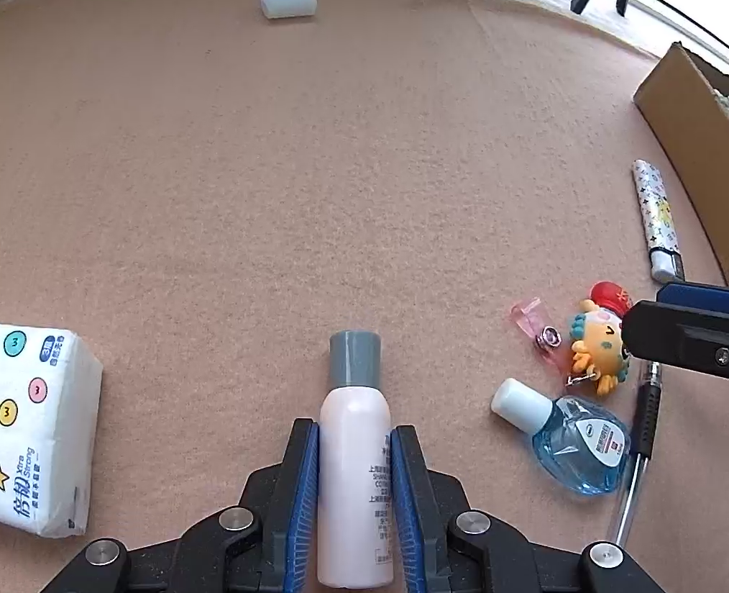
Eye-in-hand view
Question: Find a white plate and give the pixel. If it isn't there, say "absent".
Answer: absent

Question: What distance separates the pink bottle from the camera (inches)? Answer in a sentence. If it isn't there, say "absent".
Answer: Along the camera's viewing axis, the pink bottle is 4 in out.

